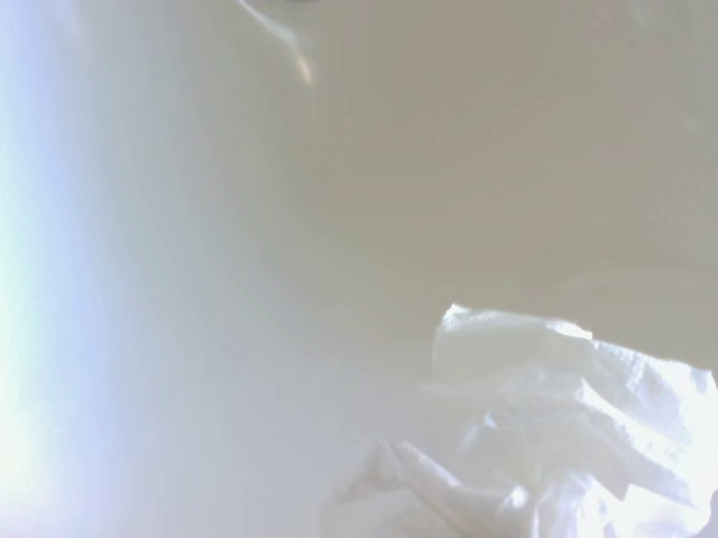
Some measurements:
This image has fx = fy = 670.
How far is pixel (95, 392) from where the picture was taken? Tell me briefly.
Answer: Measured from the camera, pixel (95, 392) is 27.9 centimeters away.
